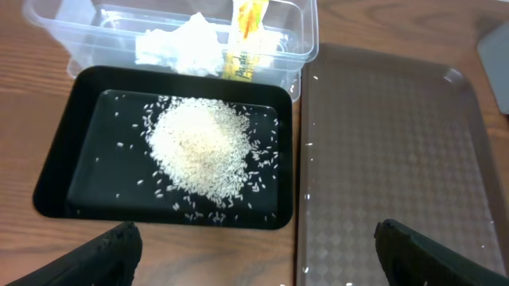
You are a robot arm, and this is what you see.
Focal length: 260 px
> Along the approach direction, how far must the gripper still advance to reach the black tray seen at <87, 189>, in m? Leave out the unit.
0.178
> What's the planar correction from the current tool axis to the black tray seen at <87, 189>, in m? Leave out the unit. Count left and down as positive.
[0.200, 0.111]
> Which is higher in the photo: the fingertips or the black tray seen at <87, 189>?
the black tray seen at <87, 189>
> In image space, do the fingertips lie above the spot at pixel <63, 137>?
no
